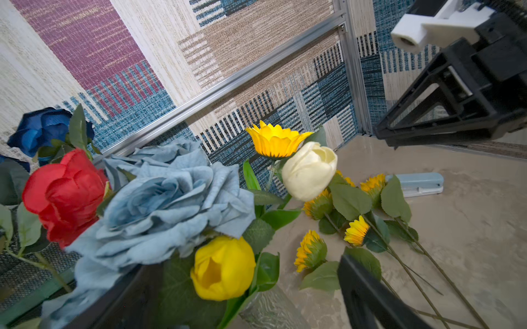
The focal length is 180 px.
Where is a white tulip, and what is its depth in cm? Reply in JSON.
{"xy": [308, 172], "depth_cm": 13.7}
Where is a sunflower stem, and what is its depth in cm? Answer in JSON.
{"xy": [451, 282], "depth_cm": 29.0}
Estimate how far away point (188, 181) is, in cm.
10.5
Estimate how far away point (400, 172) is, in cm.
49.0
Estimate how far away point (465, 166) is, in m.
0.424
